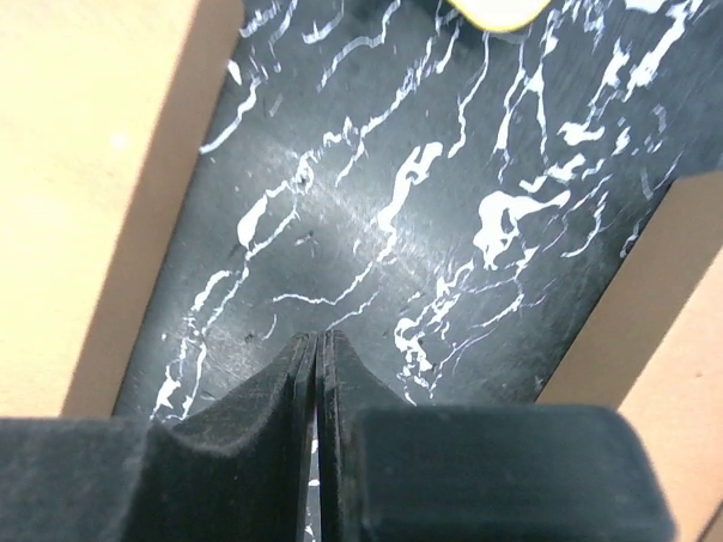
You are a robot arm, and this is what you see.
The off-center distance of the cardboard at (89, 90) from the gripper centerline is 8.5 centimetres left.
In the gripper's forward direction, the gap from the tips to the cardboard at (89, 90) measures 8.7 centimetres.
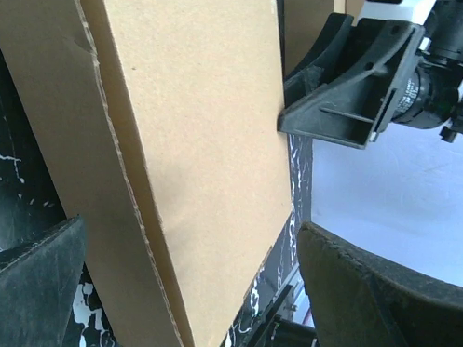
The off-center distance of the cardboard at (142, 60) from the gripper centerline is 1.7 centimetres left.
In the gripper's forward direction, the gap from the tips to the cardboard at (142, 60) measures 3.9 centimetres.
